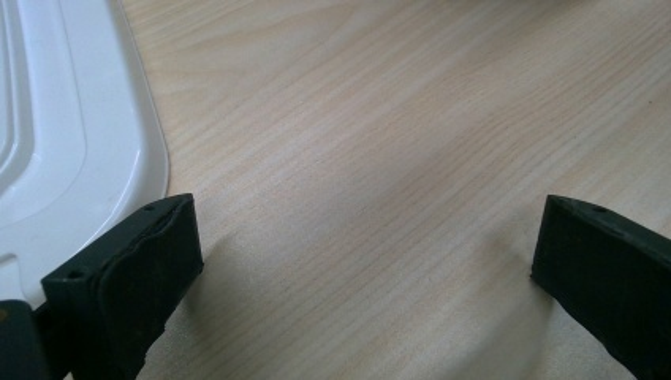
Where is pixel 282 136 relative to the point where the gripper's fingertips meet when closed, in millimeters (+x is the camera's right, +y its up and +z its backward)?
(-28, 26, -7)

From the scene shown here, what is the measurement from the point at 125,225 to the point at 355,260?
0.195 feet

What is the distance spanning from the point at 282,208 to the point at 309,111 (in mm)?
38

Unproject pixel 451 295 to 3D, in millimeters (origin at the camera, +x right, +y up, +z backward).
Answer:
(33, -30, -97)

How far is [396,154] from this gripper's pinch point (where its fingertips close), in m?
0.023

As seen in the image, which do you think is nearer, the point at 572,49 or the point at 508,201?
the point at 508,201

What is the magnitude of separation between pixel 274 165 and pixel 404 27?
0.266ft

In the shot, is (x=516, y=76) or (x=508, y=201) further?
(x=516, y=76)

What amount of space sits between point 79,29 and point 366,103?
115 mm

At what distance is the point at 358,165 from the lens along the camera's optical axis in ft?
0.377

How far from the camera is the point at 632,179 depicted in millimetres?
111

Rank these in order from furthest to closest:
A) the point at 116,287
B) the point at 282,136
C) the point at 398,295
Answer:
1. the point at 282,136
2. the point at 398,295
3. the point at 116,287

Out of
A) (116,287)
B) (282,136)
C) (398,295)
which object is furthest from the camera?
(282,136)

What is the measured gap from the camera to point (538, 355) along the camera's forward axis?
90 millimetres

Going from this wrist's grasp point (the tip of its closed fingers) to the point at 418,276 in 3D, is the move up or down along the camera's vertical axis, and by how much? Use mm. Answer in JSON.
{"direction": "down", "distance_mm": 17}

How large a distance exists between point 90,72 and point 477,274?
0.486 ft

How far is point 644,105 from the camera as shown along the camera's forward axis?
124mm

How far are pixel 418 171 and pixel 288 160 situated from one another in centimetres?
4.3

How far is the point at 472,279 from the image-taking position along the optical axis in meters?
0.099

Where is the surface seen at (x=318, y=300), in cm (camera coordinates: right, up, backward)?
(-0.5, -3.1, -9.7)

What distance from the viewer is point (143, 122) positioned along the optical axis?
11.5 centimetres

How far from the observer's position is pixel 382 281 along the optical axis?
99mm

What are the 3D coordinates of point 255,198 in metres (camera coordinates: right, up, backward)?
(-0.026, -0.003, -0.110)

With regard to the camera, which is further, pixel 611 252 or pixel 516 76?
pixel 516 76

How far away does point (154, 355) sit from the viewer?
3.60 inches

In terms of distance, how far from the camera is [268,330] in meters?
0.094

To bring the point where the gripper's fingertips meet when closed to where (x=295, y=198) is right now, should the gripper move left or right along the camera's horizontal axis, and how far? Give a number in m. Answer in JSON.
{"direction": "left", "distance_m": 0.023}
